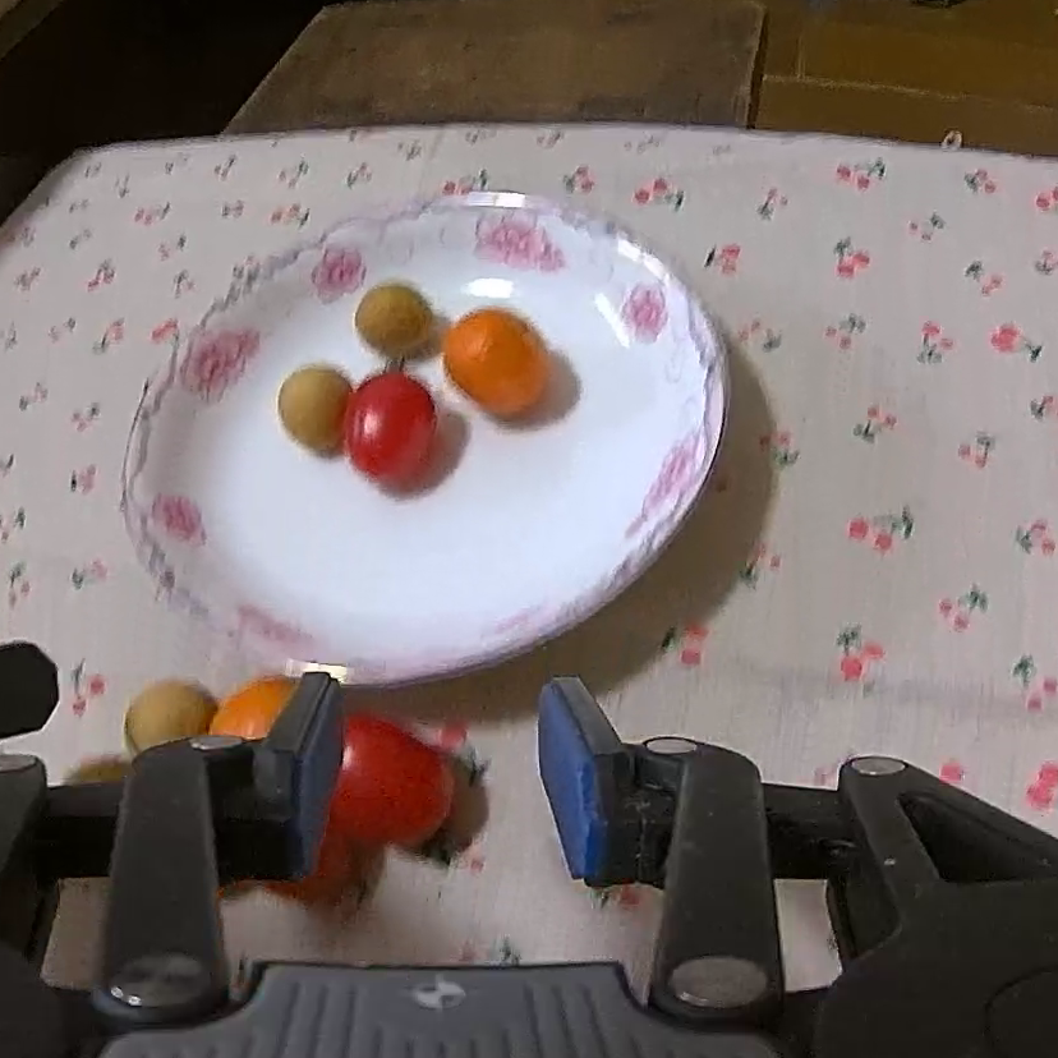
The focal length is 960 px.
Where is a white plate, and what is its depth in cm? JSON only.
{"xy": [530, 520], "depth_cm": 28.5}
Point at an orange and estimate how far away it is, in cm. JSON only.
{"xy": [495, 359], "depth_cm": 29.2}
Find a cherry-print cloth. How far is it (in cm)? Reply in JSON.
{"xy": [1006, 533], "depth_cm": 24.6}
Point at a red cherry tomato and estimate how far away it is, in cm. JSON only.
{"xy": [396, 786], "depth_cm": 22.6}
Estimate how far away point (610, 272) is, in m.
0.314
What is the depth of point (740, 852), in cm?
7.5
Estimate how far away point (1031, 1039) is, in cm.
4.5
